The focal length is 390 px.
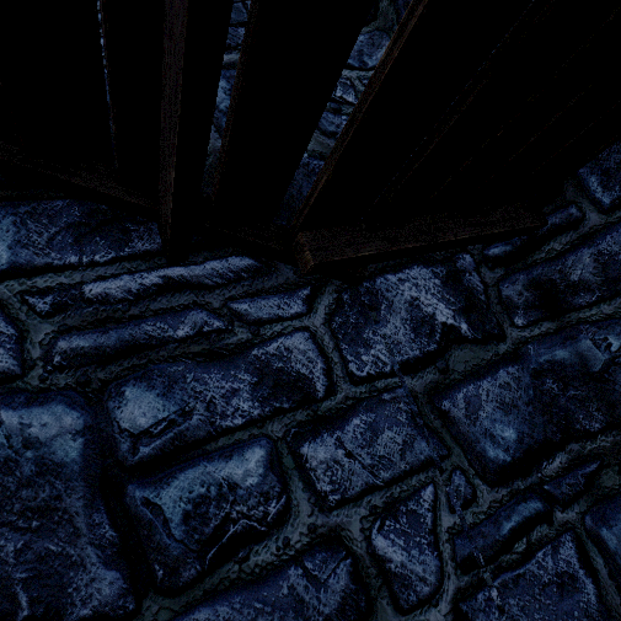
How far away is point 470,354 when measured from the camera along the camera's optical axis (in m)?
2.20

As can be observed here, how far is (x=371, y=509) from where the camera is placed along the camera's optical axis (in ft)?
5.45

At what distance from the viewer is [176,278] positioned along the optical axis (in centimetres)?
175

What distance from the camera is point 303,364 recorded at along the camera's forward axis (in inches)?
71.3

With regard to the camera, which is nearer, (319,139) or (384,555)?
(384,555)

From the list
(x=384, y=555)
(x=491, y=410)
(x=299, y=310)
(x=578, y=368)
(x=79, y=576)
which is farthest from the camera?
(x=578, y=368)

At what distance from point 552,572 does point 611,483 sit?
614 millimetres

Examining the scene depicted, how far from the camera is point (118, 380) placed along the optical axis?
1.50m

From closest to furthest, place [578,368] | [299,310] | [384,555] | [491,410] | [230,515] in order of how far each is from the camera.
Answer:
[230,515]
[384,555]
[299,310]
[491,410]
[578,368]

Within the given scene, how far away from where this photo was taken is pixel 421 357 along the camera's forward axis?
207 centimetres

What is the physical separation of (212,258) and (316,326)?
598 millimetres

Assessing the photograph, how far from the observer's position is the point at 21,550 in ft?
3.92

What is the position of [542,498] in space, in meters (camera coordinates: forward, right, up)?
(1.99, 1.14, -0.93)

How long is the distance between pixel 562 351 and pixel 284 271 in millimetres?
1664

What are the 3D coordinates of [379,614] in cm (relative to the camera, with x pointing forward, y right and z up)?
(151, 26, -117)

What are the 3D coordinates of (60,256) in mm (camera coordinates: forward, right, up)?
(1604, -1055, 227)

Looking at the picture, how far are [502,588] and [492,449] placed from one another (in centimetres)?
58

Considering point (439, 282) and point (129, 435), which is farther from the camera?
point (439, 282)

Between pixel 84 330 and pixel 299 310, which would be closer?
pixel 84 330

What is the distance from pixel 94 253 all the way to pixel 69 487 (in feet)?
3.06

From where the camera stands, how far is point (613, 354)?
7.30ft

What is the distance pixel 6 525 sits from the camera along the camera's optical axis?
3.95 ft

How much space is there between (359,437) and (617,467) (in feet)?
4.82
